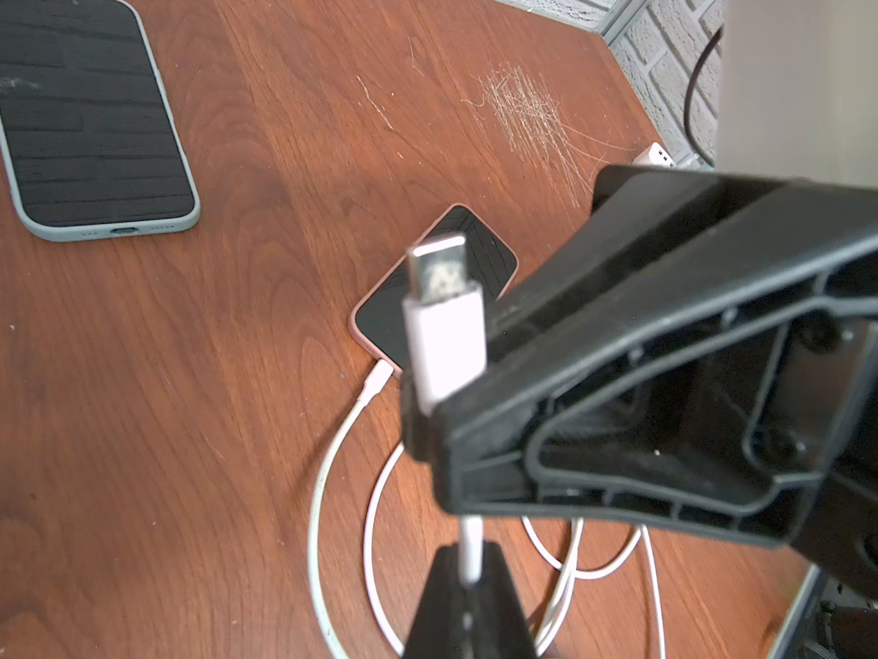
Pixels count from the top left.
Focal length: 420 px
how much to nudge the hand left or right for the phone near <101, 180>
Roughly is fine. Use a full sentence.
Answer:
To be in line with the phone near <101, 180>, the fingertips should slide 19 cm to the left.
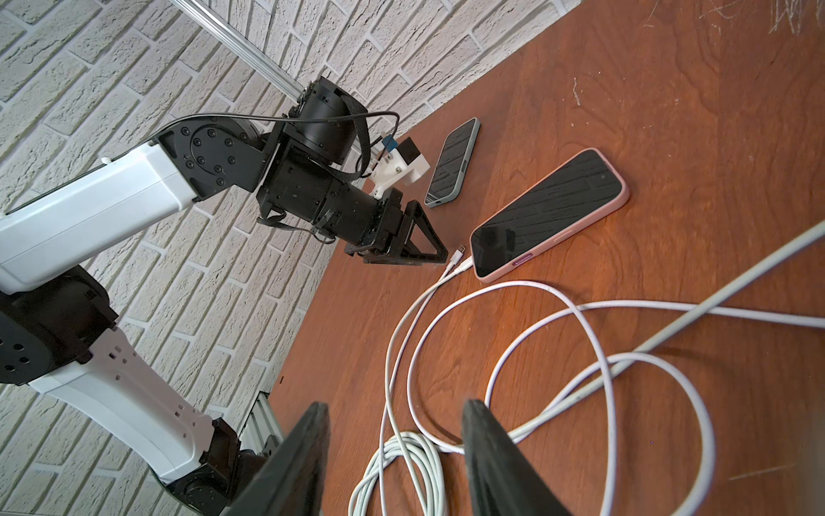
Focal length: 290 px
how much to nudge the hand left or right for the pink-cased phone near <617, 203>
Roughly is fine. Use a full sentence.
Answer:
To be in line with the pink-cased phone near <617, 203>, the fingertips should slide 18 cm to the right.
